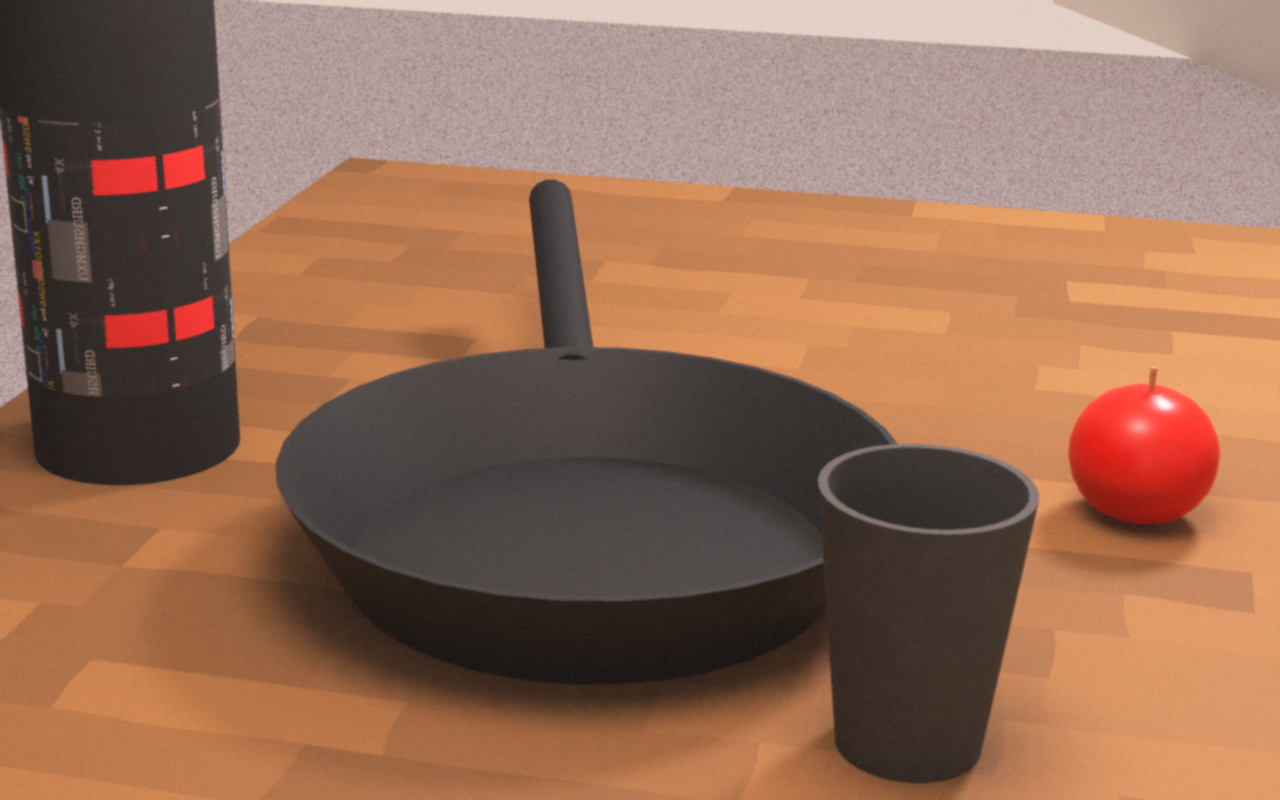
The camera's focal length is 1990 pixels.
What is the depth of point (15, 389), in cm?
271.6
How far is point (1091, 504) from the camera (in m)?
0.818
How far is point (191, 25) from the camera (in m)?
0.788
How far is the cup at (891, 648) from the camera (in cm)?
64.3
